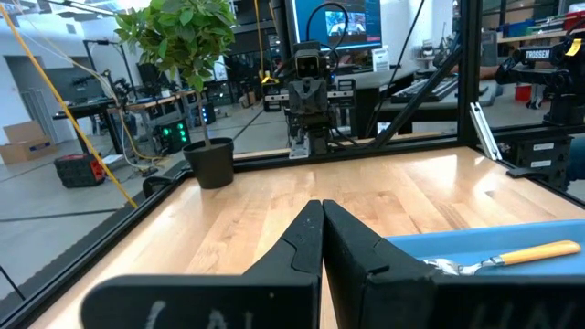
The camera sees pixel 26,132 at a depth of 502.1 centimeters.
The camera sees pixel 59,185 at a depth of 400.3 centimeters.
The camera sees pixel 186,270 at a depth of 41.1 centimeters.
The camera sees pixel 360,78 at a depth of 121.2 centimeters.
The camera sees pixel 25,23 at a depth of 434.4 centimeters.
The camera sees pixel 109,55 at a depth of 451.6 centimeters.
